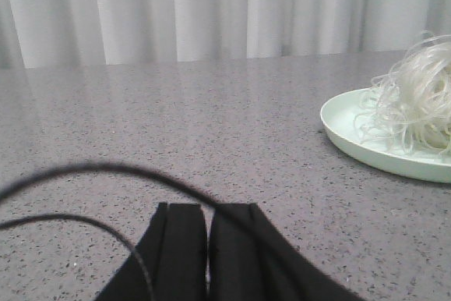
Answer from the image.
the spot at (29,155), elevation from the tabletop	0.0 centimetres.
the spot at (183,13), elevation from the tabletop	8.2 centimetres.
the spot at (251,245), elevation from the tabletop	8.9 centimetres.
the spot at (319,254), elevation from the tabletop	0.0 centimetres.
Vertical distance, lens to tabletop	15.4 centimetres.
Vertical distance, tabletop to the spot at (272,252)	9.4 centimetres.
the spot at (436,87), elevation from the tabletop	5.7 centimetres.
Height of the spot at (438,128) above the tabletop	3.0 centimetres.
